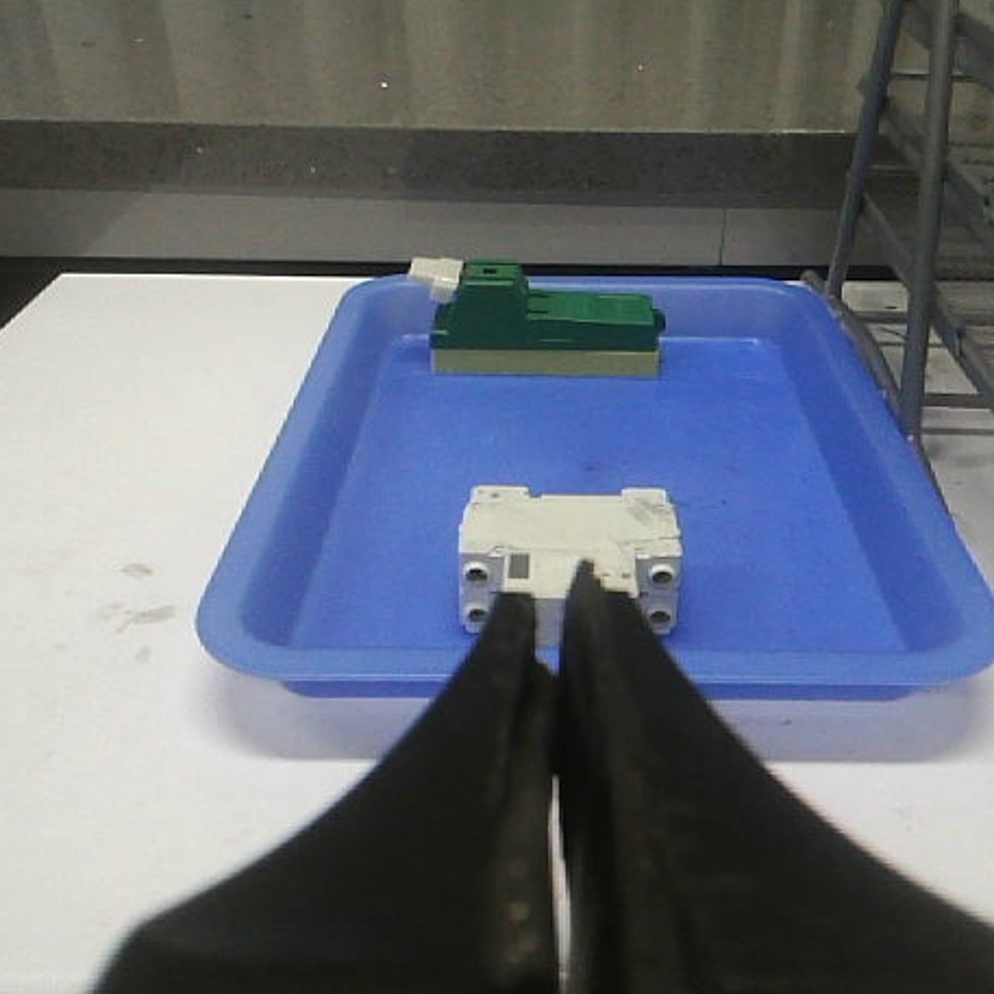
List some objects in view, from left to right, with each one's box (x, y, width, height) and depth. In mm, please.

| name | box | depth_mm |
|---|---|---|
| white plastic block | [407, 257, 56, 48] | 540 |
| white plastic block | [459, 485, 224, 161] | 365 |

